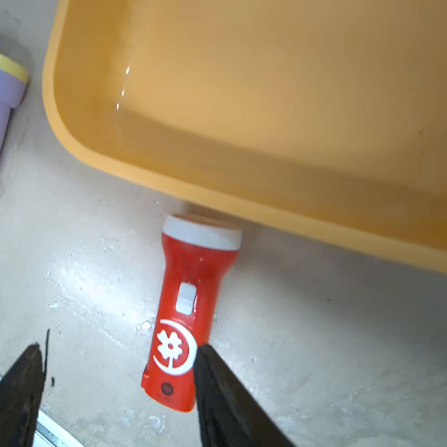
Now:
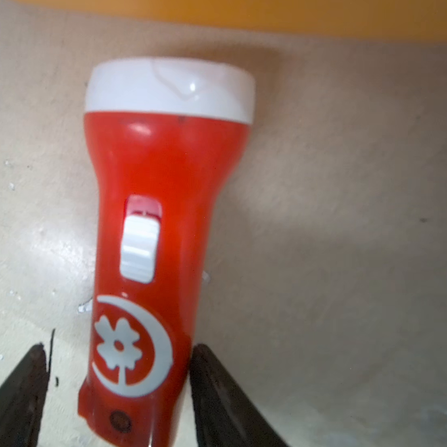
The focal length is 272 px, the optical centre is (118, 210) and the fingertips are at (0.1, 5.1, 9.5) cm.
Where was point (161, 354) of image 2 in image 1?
[192, 352]
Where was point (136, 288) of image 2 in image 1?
[182, 317]
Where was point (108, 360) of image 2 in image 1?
[164, 354]
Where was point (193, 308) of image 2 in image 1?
[208, 331]
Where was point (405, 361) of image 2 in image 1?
[320, 377]
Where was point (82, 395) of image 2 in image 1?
[144, 375]
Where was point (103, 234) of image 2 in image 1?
[166, 288]
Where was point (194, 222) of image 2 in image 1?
[212, 290]
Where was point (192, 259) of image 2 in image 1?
[210, 307]
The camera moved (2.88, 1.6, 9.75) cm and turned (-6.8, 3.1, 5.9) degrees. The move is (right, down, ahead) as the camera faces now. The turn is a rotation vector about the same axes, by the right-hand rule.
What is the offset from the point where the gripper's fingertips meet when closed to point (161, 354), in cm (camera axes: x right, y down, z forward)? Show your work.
Match in image 1: (192, 352)
Lens distortion: small, but non-square pixels can throw off triangulation
Depth by eye ≈ 8.1 cm
Right of the camera ≈ 1.3 cm
Down from the camera ≈ 4.0 cm
From the fingertips = (right, down, depth) − fingertips = (1.3, 4.0, 8.1) − (0.1, 5.1, 9.5) = (1.2, -1.1, -1.4) cm
Between the fingers? maybe
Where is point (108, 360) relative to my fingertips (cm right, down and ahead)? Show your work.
Match in image 1: (164, 354)
Lens distortion: small, but non-square pixels can throw off triangulation
Depth by eye ≈ 8.7 cm
Right of the camera ≈ -0.3 cm
Down from the camera ≈ 4.4 cm
From the fingertips = (right, down, depth) − fingertips = (-0.3, 4.4, 8.7) − (0.1, 5.1, 9.5) = (-0.4, -0.7, -0.8) cm
Between the fingers? yes
